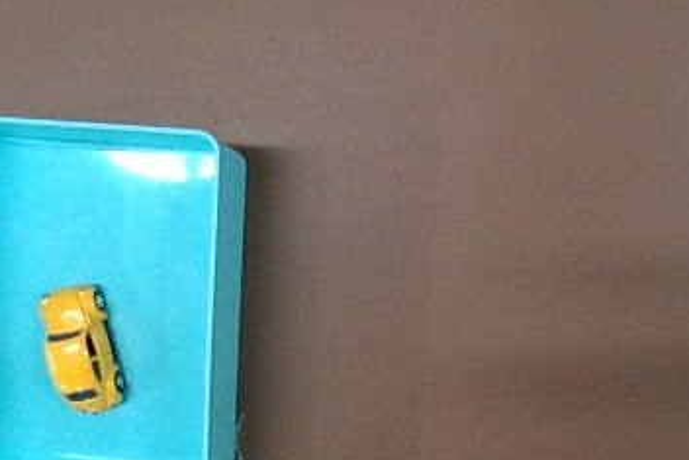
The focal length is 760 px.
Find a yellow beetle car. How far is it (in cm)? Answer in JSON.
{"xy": [81, 355], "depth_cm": 59.7}
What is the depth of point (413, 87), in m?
0.60
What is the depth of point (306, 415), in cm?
64.0
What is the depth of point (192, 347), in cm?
63.7
